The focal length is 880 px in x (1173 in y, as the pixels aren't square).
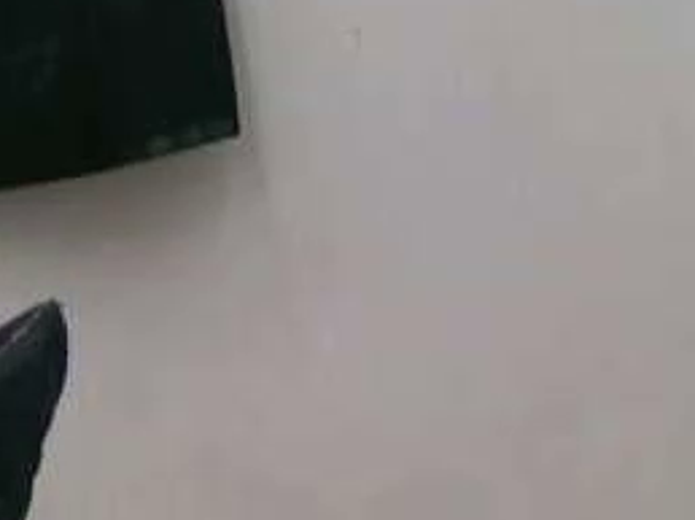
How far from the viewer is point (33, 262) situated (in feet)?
2.268

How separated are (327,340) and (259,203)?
0.322ft

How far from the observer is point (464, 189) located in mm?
654

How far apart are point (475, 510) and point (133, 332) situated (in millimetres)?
302

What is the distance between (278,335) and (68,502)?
0.224 m

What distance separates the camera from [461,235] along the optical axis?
66.3 cm

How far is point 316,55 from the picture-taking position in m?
0.635

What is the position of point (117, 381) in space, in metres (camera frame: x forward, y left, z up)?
(0.714, 0.192, -0.075)

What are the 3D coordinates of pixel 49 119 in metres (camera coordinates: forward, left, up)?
(0.621, 0.213, 0.074)

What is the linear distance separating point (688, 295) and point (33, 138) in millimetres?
493

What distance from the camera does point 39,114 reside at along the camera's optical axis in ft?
2.038

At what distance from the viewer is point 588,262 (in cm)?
66.2

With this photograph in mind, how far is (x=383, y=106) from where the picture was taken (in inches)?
25.25

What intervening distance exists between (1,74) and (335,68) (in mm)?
236

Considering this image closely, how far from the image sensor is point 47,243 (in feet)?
2.254

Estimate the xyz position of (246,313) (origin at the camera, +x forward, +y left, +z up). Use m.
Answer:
(0.692, 0.082, -0.032)

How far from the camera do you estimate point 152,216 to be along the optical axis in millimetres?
675

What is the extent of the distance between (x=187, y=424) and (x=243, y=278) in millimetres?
111
